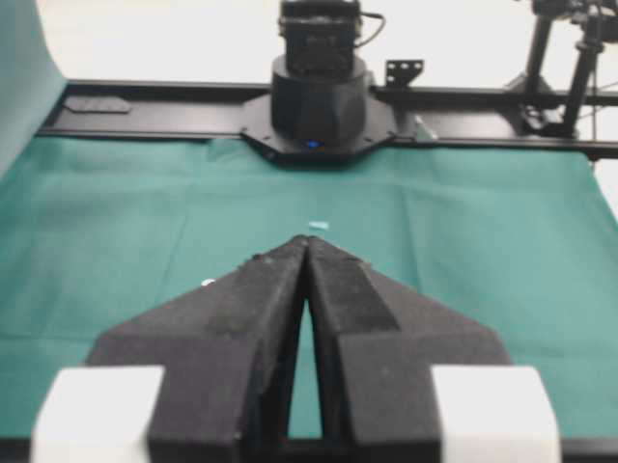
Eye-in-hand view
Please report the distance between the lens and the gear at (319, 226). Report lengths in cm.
63.9
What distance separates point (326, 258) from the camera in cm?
10.4
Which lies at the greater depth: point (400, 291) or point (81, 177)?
point (81, 177)
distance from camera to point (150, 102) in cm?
87.4
